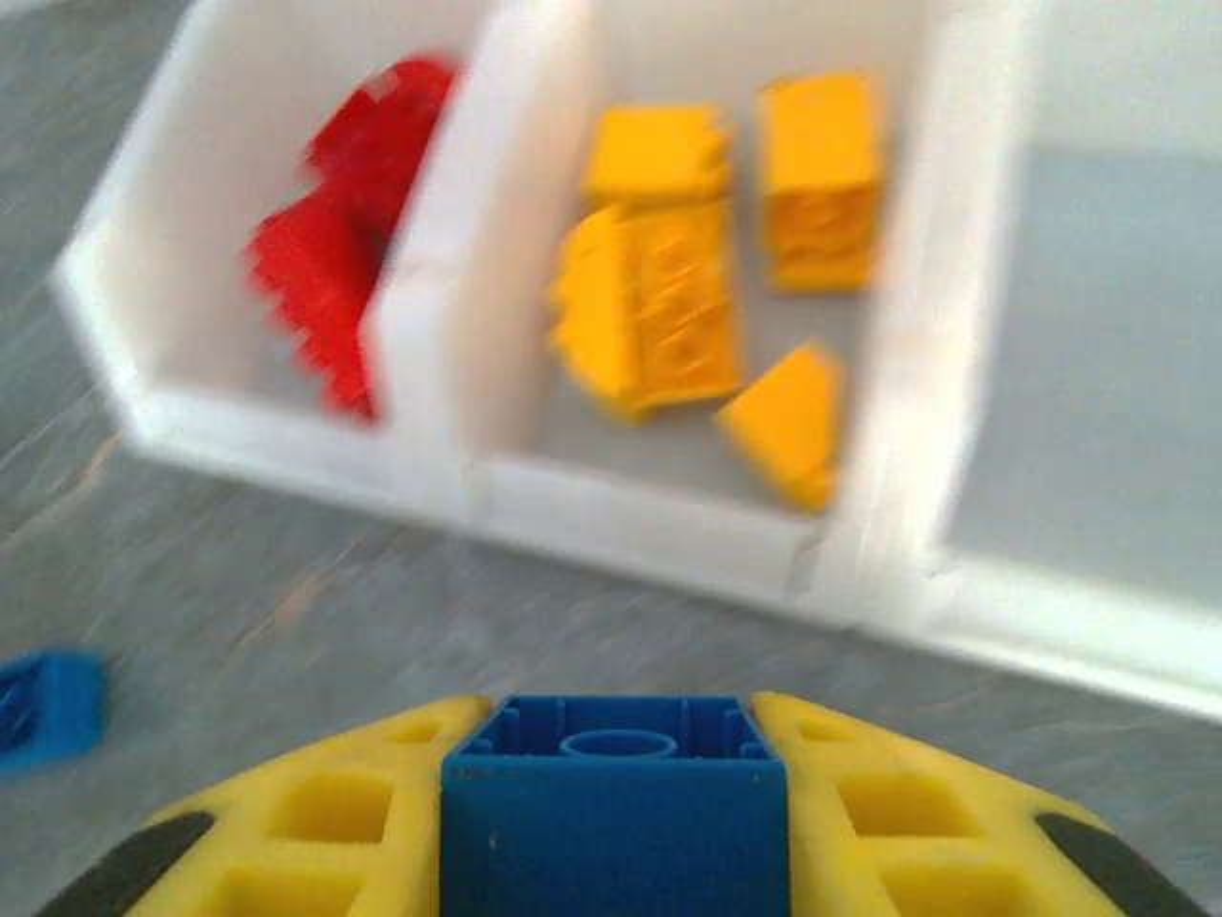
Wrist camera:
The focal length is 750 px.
Input: Estimate the true distance between the small yellow-orange studded plastic brick located at (783, 421) and the blue lego located at (638, 807). Roughly is fine. Reply in plain English.
Output: Just about 15 centimetres.
Input: How wide must the gripper open to fit around the yellow brick located at (821, 161)? Roughly is fine. Reply in plain English.
Output: Probably around 3 centimetres.
Input: Tell me the actual length of the yellow brick located at (821, 161). Roughly is fine. Reply in plain English.
Output: About 6 centimetres, I think.
